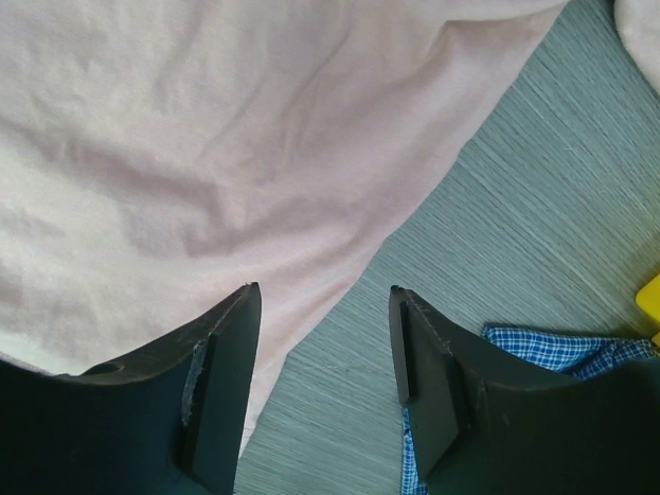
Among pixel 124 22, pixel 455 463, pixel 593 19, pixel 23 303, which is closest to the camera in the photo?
pixel 455 463

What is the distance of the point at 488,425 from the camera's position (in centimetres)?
6.0

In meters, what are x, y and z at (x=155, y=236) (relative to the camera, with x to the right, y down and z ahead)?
(-0.092, -0.006, 0.219)

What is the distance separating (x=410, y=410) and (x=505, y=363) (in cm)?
4.9

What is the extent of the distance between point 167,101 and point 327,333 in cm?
15.9

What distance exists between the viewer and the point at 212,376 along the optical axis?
3.55 inches

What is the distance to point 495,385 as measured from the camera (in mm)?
61

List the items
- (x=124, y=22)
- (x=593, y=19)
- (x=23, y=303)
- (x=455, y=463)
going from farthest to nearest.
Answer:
(x=23, y=303) → (x=593, y=19) → (x=124, y=22) → (x=455, y=463)

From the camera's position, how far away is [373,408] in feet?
0.975

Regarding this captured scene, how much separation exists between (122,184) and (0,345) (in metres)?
0.124

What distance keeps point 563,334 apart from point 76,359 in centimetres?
31.8

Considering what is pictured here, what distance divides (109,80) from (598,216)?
0.277m

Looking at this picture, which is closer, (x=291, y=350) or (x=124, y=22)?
(x=124, y=22)

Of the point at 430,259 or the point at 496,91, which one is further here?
the point at 430,259

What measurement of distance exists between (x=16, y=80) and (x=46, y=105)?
0.045 ft

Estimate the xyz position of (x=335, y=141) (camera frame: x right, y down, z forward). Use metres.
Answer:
(0.003, -0.054, 0.210)

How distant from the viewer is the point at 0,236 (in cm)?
20.8

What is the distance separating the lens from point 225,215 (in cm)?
21.8

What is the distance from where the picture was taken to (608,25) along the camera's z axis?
0.203m

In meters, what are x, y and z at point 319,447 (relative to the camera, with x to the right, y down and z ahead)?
(-0.008, 0.149, 0.308)

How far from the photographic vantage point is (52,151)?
7.63 inches

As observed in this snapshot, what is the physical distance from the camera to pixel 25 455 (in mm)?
42

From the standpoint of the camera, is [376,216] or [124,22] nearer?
[124,22]
